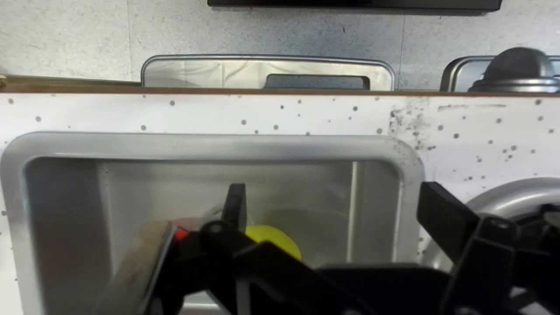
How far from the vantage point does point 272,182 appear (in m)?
0.26

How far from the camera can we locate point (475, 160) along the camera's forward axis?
0.599 feet

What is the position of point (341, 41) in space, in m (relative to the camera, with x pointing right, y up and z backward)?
(0.135, 0.252, -0.697)

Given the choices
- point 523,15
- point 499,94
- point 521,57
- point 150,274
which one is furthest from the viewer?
point 523,15

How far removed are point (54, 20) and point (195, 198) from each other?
2.296 ft

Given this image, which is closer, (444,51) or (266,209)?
(266,209)

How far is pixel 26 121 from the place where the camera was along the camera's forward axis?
0.611 feet

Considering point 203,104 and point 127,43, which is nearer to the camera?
point 203,104

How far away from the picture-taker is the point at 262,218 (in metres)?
0.27

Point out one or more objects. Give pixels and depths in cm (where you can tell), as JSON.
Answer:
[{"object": "sink", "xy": [219, 146], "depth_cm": 18.5}, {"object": "lemon", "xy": [279, 239]}]

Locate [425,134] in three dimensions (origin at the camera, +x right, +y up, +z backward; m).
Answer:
(0.082, 0.013, -0.181)

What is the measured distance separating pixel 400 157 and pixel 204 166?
15.1 cm

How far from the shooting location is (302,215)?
0.26 m

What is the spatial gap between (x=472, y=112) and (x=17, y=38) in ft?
2.98

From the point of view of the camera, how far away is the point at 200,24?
2.287 ft

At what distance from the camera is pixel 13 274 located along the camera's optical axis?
210 millimetres

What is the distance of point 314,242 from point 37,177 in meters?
0.20

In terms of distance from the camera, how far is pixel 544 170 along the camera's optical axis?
18.3 cm
